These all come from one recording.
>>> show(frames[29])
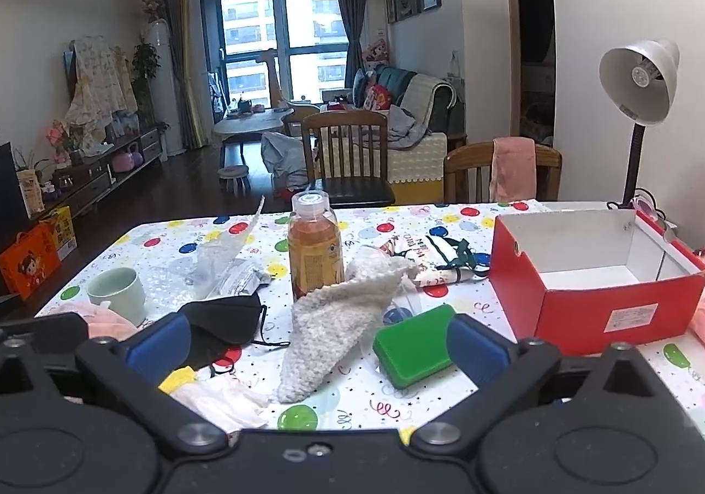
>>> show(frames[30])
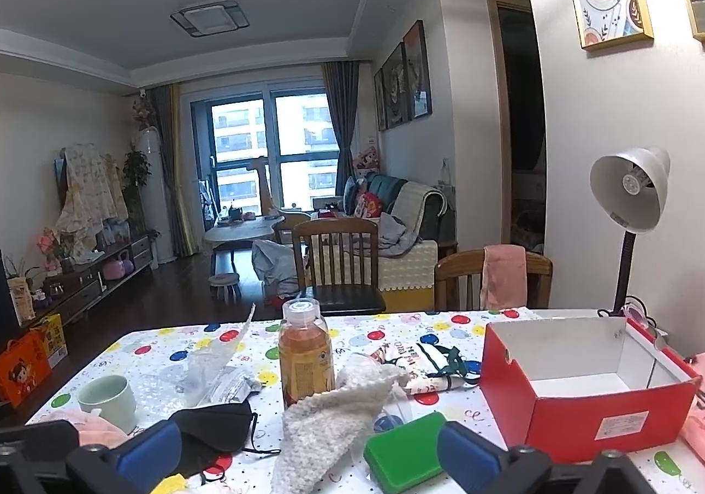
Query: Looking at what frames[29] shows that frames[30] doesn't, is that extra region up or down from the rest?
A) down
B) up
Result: A
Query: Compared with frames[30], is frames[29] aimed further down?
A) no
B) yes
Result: B
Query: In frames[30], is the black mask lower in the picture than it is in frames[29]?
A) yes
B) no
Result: A
